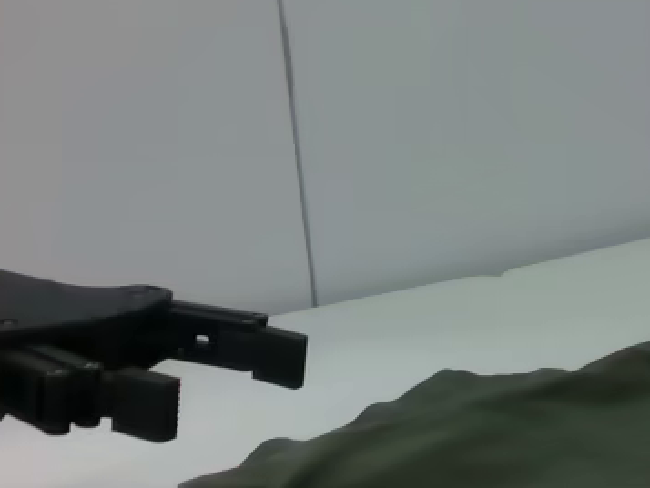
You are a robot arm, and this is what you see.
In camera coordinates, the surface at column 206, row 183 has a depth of 89.5 cm.
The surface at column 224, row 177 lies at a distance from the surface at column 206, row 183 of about 1.5 cm.
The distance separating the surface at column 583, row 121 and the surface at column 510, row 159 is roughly 8.8 cm.
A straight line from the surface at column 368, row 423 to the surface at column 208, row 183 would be 36.9 cm long.
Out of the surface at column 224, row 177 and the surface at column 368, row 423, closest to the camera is the surface at column 368, row 423.
